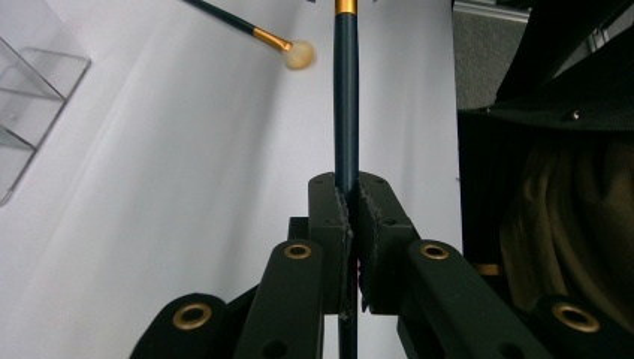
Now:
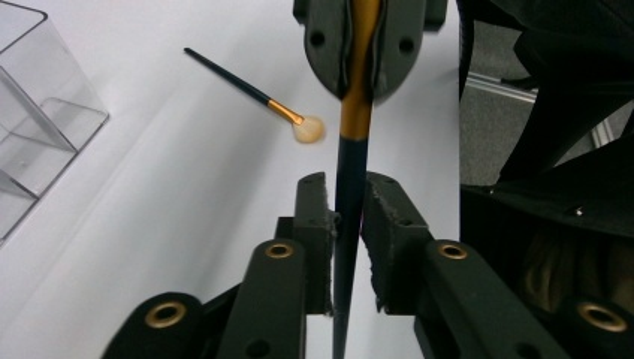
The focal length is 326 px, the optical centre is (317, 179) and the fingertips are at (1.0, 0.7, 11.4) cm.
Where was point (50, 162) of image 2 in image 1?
[40, 112]
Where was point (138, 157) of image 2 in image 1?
[128, 100]
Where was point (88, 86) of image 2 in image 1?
[64, 30]
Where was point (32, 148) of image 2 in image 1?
[19, 101]
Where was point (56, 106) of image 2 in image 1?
[33, 56]
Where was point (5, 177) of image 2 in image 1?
[1, 129]
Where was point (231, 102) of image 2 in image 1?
[214, 35]
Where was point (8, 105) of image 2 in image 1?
out of view
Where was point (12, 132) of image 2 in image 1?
out of view
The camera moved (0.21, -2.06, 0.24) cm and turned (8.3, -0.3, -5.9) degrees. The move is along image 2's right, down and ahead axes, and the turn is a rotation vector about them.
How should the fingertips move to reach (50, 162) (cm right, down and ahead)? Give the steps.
Same point in image 1: (40, 112)
Lens distortion: small
With the camera's turn undone = (40, 112) rotated by (-8.3, 0.3, 5.9) degrees = (55, 133)
Shift in y = 133 - 162 = -29 px
Pixels from centre = 133 - 179 = -46 px
Depth = (focal length × move down - pixels from centre × move ahead) / shift = (326 × (-2.06) - (-46) × 0.24) / (-29) = (-671.56 - (-11.04)) / (-29) = -660.52 / (-29) = 22.8 cm
Right of the camera ≈ -18.9 cm
Down from the camera ≈ -1.2 cm
Offset = (right, down, depth) - fingertips = (-18.9, -1.2, 22.8) - (1.0, 0.7, 11.4) = (-19.9, -1.9, 11.4) cm
If I closed now, would that point be between the fingertips? no
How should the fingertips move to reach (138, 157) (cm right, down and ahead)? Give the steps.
Same point in image 1: (128, 100)
Lens distortion: small
With the camera's turn undone = (128, 100) rotated by (-8.3, 0.3, 5.9) degrees = (142, 131)
Shift in y = 131 - 157 = -26 px
Pixels from centre = 131 - 179 = -48 px
Depth = (focal length × move down - pixels from centre × move ahead) / shift = (326 × (-2.06) - (-48) × 0.24) / (-26) = (-671.56 - (-11.52)) / (-26) = -660.04 / (-26) = 25.4 cm
Right of the camera ≈ -14.1 cm
Down from the camera ≈ -1.7 cm
Offset = (right, down, depth) - fingertips = (-14.1, -1.7, 25.4) - (1.0, 0.7, 11.4) = (-15.1, -2.4, 14.0) cm
If I closed now, would that point be between the fingertips? no
